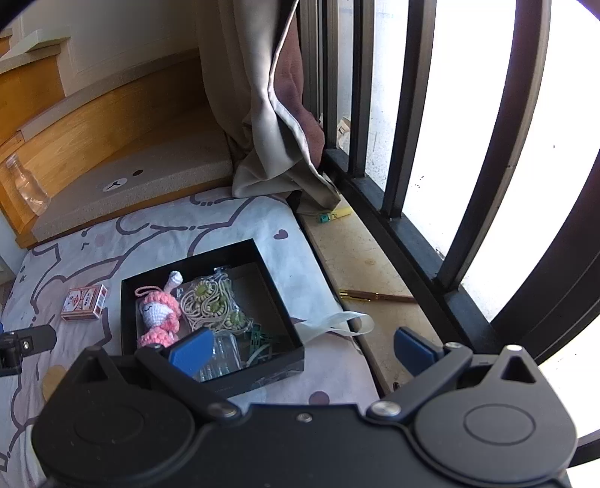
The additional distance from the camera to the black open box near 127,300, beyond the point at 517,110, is 160 mm.
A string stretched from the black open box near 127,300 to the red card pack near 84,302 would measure 136 mm.
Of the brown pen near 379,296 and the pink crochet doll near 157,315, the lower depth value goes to the pink crochet doll.
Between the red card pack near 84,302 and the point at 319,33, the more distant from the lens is the point at 319,33.
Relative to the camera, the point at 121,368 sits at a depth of 70 mm.
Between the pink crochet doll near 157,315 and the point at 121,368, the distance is 271 mm.
